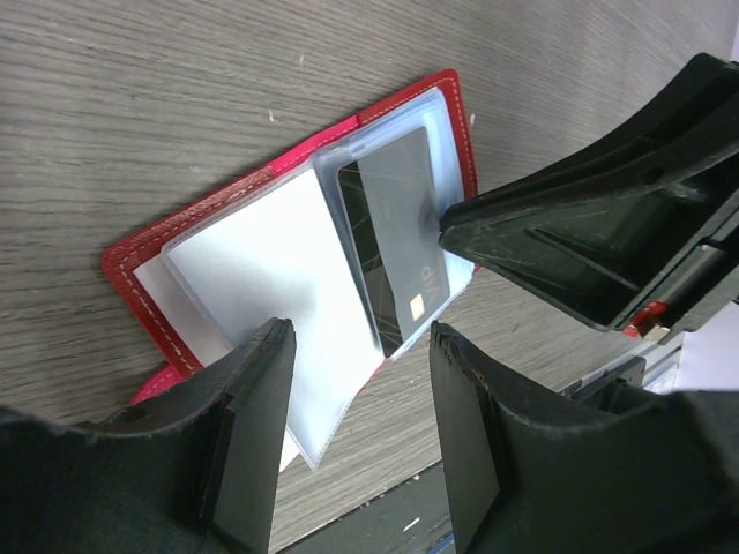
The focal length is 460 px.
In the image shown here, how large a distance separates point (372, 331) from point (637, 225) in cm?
11.2

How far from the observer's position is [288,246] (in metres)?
0.155

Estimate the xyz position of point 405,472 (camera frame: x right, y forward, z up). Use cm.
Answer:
(1.9, 24.2, -10.4)

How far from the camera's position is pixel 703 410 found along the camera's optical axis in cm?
3.5

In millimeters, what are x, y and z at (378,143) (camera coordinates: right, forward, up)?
(3, 170, 51)

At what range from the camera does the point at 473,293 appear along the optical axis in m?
0.255

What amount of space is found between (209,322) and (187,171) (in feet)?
0.157

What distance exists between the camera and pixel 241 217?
14.2 centimetres

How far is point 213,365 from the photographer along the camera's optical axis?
103 mm

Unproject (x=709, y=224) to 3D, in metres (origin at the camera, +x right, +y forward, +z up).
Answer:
(0.117, 0.154, 0.019)

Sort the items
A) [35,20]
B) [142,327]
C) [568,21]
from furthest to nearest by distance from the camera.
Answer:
[568,21] > [142,327] > [35,20]

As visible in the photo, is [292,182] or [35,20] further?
[292,182]

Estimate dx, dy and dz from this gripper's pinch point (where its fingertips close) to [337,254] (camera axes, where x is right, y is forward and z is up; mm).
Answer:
(-9, 21, 28)

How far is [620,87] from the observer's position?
0.338 m

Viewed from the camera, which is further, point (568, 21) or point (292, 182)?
point (568, 21)

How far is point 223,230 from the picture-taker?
5.48 inches

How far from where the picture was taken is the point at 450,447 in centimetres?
11.1

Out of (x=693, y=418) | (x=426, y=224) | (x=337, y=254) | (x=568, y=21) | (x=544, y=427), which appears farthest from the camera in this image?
(x=568, y=21)

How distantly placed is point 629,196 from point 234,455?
15.2cm

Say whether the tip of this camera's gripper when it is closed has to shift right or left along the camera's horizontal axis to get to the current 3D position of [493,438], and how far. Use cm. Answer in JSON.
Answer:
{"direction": "right", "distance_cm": 2.4}

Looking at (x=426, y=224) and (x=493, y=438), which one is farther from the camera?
(x=426, y=224)

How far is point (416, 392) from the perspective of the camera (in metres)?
0.234

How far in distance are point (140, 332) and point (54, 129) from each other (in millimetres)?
59

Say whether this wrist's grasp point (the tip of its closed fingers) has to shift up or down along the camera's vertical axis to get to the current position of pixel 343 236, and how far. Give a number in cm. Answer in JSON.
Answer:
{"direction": "up", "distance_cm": 3.4}

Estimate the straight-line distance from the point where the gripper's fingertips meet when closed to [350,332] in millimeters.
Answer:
33

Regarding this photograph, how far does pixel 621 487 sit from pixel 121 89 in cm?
13.8

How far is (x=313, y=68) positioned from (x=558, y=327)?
26.9 centimetres
